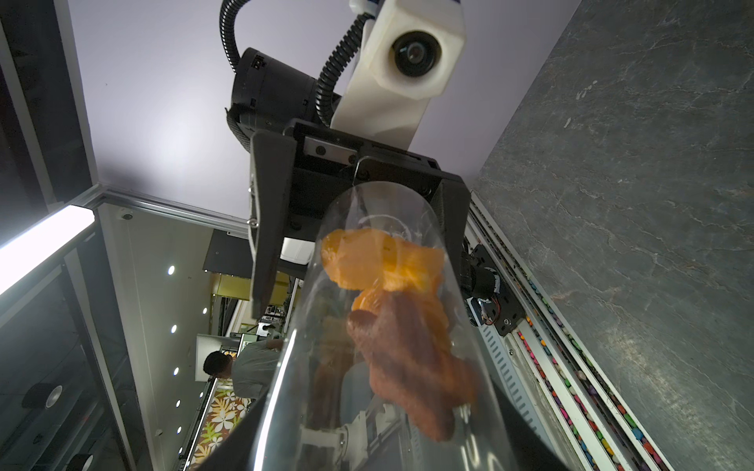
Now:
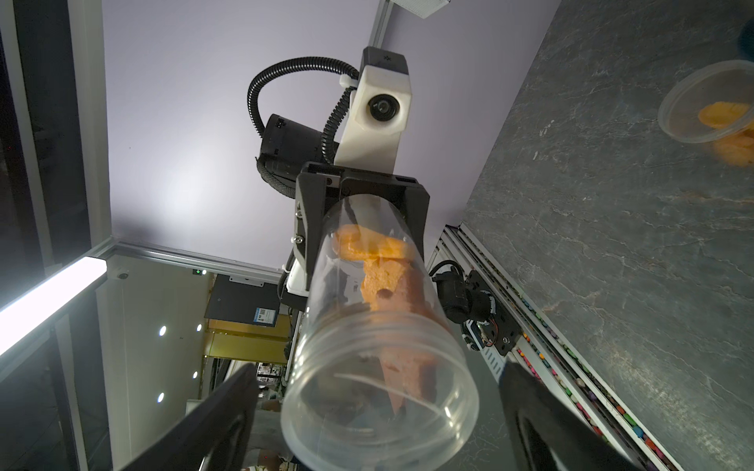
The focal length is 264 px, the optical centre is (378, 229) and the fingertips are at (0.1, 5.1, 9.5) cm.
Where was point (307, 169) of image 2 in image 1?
[292, 130]
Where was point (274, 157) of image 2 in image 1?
[250, 110]
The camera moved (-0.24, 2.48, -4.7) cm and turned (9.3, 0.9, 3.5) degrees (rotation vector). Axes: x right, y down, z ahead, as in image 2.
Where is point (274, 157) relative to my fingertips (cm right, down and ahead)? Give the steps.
Match in image 1: (250, 110)
Lens distortion: small
Corrected for the turn = (250, 110) rotated by (-9.3, -0.9, -3.5) degrees = (247, 165)
Parallax in x = 247 - 274 = -27 px
Pixels from centre = 247 - 378 = -131 px
Depth = (focal length * move right - pixels from centre * move ahead) / parallax = (264 * (-0.24) - (-131) * (-4.7)) / (-27) = (-63.36 - 615.7) / (-27) = -679.06 / (-27) = 25.2 cm
Right of the camera ≈ -10.0 cm
Down from the camera ≈ -6.3 cm
From the fingertips = (right, down, depth) - fingertips = (-10.0, -6.3, 25.2) - (0.1, 5.1, 9.5) = (-10.1, -11.4, 15.7) cm
Between the fingers? no
